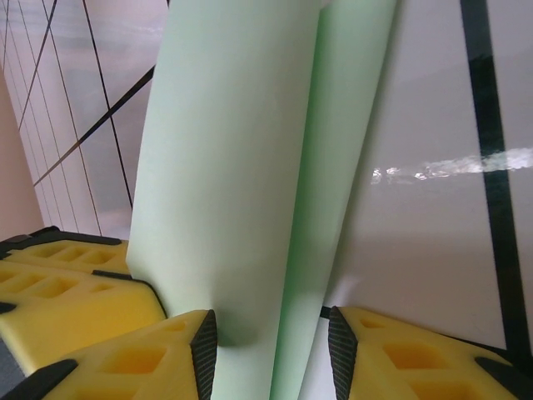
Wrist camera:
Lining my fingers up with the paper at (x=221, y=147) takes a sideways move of 0.6 in to the left.
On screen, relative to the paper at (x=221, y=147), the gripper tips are lower.
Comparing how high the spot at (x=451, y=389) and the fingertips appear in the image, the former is lower.
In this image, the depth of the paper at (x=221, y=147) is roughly 3.5 in.
